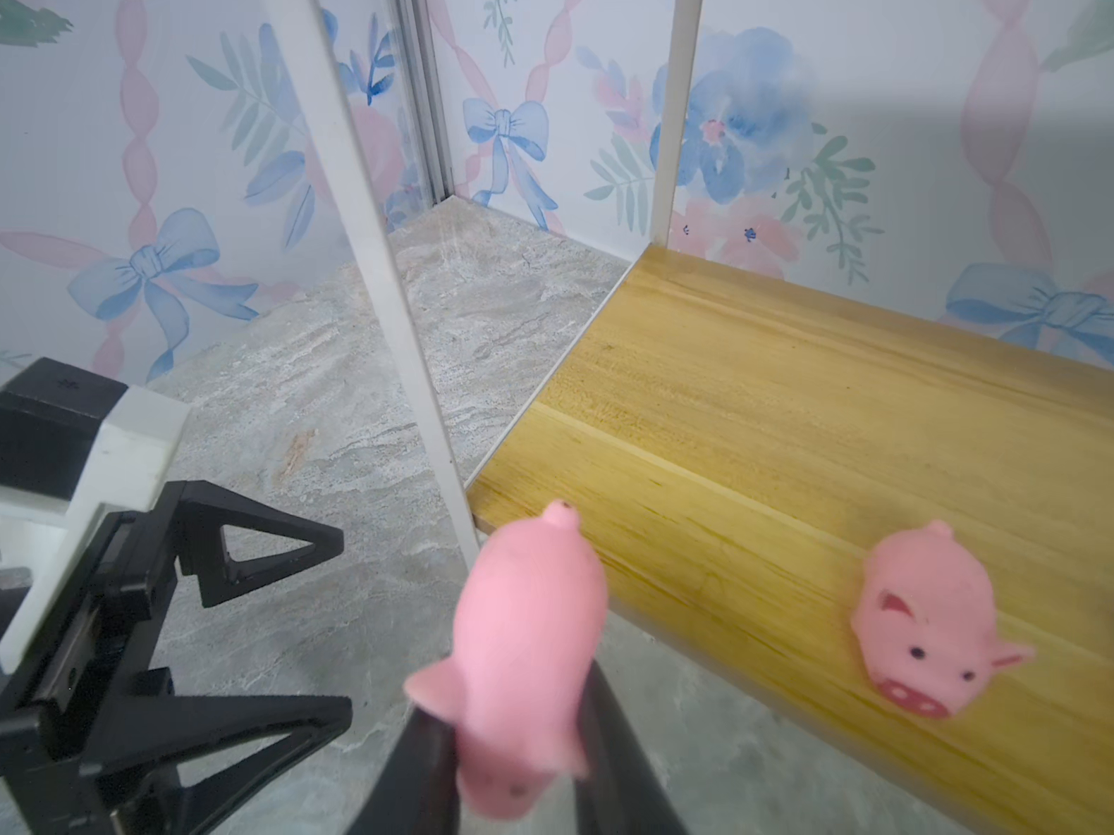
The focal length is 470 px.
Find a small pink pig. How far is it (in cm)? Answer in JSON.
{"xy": [922, 621], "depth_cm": 12.6}
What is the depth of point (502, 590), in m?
0.085
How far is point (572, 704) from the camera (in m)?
0.079
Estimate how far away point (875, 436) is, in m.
0.194
